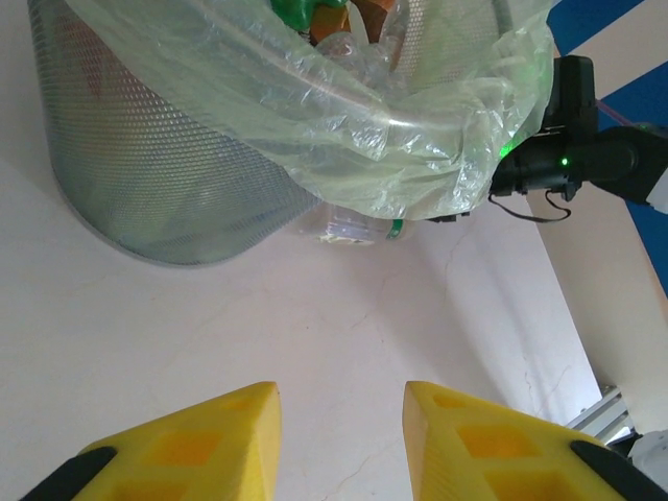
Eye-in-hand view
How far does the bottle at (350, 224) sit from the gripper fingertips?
39.5cm

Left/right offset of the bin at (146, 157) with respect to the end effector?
10.0cm left

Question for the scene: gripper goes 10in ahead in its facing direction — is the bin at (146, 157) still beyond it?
No

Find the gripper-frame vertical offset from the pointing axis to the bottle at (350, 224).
11.1cm down

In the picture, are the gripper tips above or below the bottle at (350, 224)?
Below

